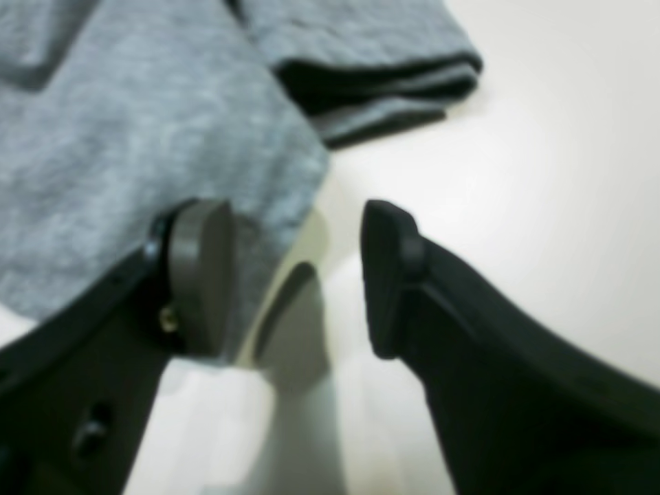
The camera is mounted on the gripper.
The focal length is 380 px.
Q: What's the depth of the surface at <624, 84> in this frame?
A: 15.9 cm
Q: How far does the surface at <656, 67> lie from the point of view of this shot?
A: 16.2 cm
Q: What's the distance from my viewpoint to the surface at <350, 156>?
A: 14.5 cm
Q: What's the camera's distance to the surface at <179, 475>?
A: 12.1 cm
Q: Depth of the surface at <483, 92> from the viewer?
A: 15.4 cm
